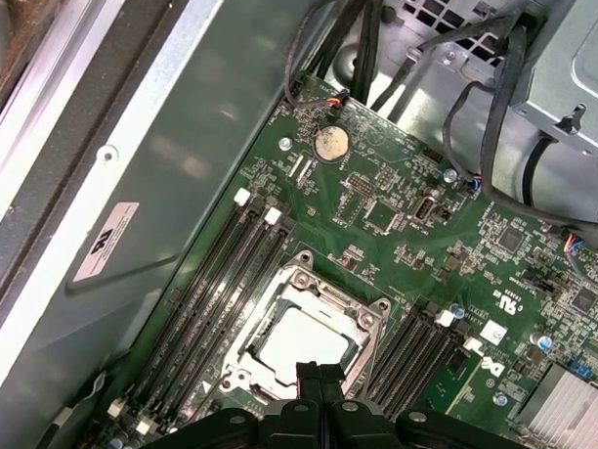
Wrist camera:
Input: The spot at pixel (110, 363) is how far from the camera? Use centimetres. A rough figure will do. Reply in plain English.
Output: Somewhere near 23cm.
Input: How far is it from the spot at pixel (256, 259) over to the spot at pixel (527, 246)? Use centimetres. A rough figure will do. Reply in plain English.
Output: approx 16cm
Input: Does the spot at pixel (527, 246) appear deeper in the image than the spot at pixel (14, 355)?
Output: Yes
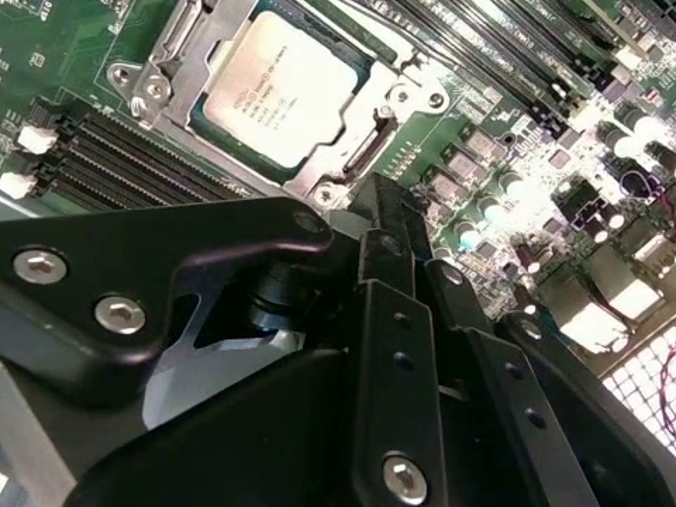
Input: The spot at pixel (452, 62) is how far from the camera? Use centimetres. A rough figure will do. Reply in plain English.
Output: Somewhere near 19cm.
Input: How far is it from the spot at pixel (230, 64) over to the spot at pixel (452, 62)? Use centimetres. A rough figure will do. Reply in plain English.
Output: approx 7cm
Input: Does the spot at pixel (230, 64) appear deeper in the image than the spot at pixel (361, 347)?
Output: Yes
